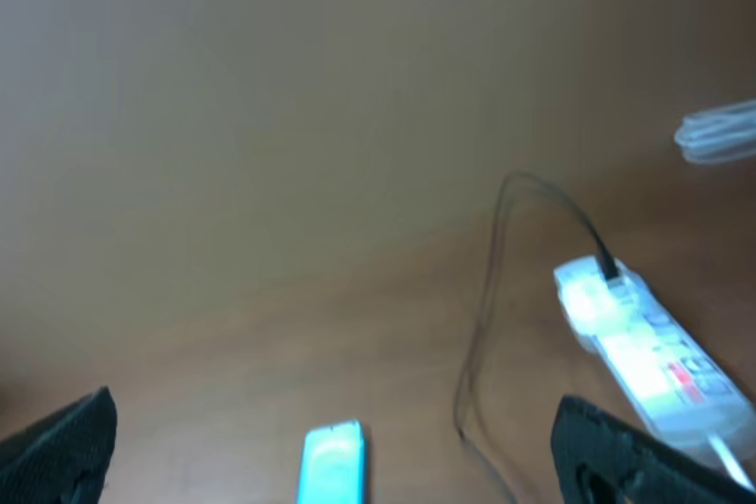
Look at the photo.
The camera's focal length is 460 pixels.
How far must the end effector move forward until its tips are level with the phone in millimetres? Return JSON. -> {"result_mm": 261}
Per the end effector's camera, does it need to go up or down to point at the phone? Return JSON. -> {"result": "down"}
